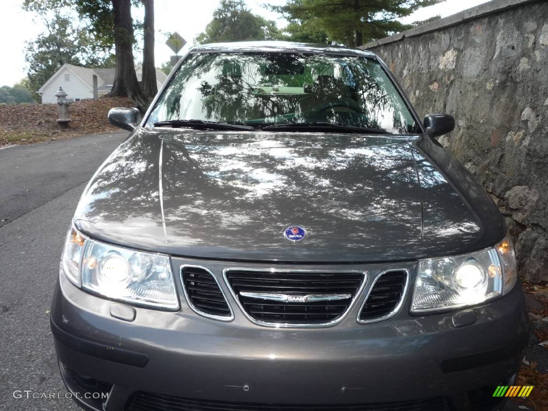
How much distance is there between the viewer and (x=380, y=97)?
3.17 meters

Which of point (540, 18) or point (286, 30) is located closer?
point (540, 18)

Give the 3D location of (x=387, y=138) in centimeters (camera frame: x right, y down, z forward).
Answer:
(60, -35, 269)

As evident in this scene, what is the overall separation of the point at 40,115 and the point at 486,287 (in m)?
15.0

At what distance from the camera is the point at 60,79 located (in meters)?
62.8

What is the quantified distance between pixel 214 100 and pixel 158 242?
155 cm

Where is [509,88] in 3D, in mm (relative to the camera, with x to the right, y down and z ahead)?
(1864, -931, 4020)

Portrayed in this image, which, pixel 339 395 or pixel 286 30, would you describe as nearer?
pixel 339 395

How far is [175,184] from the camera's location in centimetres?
205

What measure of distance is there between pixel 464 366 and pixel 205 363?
0.82 m

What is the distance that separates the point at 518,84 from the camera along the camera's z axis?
3.89 metres

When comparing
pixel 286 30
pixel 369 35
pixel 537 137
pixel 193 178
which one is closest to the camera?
pixel 193 178

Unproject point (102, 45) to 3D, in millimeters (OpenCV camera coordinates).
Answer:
(-7285, -6785, 21547)

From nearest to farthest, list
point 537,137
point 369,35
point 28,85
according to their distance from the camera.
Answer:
point 537,137 < point 369,35 < point 28,85

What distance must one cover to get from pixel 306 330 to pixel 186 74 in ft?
7.30

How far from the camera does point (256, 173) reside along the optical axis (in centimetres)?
214

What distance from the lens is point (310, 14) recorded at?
18.0m

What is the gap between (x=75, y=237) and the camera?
1.88m

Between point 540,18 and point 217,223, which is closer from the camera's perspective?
point 217,223

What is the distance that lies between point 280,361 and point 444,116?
6.95 feet

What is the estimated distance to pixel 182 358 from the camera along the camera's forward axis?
5.14 ft

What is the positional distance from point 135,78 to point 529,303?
19134 mm

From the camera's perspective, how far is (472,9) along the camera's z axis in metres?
4.66
